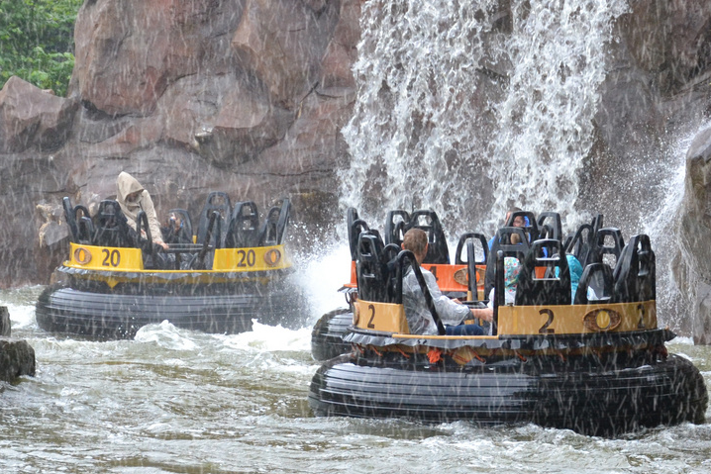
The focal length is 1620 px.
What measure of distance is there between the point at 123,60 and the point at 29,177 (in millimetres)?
2285

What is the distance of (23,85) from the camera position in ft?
82.7

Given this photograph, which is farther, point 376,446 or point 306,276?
point 306,276

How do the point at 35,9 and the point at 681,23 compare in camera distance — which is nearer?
the point at 681,23

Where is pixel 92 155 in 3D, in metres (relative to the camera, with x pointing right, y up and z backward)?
(-3.94, 1.22, -24.39)

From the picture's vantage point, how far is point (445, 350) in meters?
10.3

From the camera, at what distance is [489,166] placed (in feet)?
68.0

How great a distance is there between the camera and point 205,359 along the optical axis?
48.0ft

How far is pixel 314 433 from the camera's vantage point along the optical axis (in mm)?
10322

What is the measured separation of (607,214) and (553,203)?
67cm

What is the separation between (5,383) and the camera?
12310mm

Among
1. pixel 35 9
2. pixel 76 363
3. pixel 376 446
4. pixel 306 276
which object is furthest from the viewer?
pixel 35 9

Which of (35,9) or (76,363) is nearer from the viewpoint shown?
(76,363)

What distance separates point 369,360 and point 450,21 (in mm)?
11509

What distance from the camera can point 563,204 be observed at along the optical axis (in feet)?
62.9

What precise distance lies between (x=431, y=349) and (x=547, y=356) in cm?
76

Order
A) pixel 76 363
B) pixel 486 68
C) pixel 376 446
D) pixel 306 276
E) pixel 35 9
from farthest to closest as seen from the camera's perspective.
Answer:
1. pixel 35 9
2. pixel 486 68
3. pixel 306 276
4. pixel 76 363
5. pixel 376 446

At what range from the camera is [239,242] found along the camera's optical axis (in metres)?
17.1

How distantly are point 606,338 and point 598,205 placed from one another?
29.1ft

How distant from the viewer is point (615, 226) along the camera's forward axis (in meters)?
18.8

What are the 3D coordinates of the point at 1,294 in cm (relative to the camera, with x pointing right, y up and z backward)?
(-497, -80, -2302)

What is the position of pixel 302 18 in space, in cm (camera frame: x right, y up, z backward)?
(-77, 318, -2345)

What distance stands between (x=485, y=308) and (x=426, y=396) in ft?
3.86
